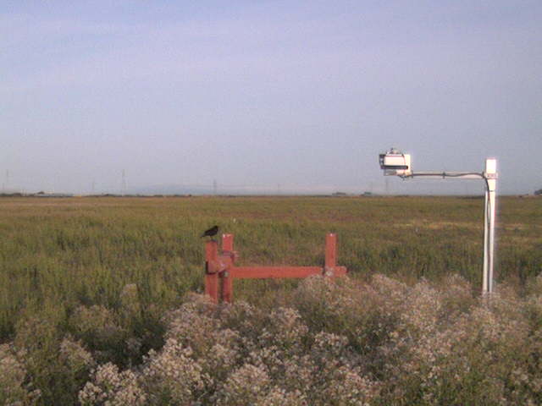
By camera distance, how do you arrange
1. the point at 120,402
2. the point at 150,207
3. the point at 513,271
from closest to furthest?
the point at 120,402 < the point at 513,271 < the point at 150,207

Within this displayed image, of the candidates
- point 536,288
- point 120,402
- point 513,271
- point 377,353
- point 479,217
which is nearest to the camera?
point 120,402

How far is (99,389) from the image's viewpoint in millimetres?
3490

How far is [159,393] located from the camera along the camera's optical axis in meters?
3.41

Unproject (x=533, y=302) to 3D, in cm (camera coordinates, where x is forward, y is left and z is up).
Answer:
(484, -226, -85)

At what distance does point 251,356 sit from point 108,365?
982mm

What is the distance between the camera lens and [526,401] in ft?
11.9

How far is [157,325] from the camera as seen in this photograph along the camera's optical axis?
6316mm

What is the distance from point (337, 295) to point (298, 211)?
41.1 metres

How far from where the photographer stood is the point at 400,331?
13.1 ft

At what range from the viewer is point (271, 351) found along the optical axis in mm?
3980

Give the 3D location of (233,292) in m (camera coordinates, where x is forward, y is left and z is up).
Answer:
(8.18, 0.55, -1.30)

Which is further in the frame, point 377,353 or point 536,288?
point 536,288

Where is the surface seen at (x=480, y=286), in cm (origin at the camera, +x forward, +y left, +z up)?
(938, -349, -139)

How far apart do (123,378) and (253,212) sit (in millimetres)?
40283

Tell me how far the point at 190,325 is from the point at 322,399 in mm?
1626

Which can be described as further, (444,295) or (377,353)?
(444,295)

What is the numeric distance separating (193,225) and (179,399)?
16853mm

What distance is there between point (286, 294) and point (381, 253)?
22.9 ft

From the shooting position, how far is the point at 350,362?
3.75m

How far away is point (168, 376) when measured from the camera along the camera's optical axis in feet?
11.2

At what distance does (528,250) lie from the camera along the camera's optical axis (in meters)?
14.1

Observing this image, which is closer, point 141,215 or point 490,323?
point 490,323
